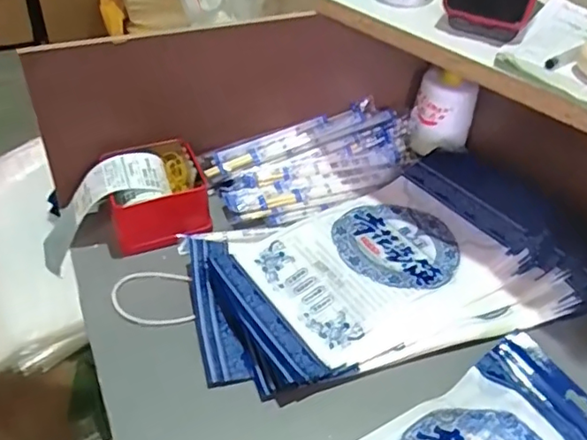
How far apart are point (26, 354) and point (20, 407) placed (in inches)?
3.39

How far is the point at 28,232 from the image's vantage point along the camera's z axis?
0.88m

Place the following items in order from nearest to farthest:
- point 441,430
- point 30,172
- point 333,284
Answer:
point 441,430, point 333,284, point 30,172

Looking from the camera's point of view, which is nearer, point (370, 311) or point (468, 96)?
point (370, 311)

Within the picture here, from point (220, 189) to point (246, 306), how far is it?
193 millimetres

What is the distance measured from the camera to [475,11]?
55.7 cm

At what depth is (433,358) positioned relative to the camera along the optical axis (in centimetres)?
50.2

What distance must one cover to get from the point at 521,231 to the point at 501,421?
0.21 metres

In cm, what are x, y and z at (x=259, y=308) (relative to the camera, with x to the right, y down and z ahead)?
(-3.0, 7.8, 51.2)

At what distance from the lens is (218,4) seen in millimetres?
1190

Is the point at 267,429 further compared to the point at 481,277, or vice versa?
the point at 481,277

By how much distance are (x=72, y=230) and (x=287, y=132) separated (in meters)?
0.27

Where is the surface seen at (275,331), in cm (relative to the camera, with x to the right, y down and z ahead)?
(-1.6, 9.6, 49.9)

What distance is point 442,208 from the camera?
62.9cm

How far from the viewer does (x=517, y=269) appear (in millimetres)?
569

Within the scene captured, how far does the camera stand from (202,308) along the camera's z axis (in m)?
0.53

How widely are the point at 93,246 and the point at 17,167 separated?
1.675ft

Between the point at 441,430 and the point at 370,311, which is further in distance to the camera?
the point at 370,311

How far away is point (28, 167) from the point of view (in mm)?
1007

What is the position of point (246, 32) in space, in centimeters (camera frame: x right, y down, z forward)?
(-4.6, -18.4, 56.8)

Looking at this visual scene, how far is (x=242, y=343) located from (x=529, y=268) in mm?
291

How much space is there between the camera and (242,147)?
0.68 m

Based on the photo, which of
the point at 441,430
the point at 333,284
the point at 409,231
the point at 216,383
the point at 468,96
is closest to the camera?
the point at 441,430
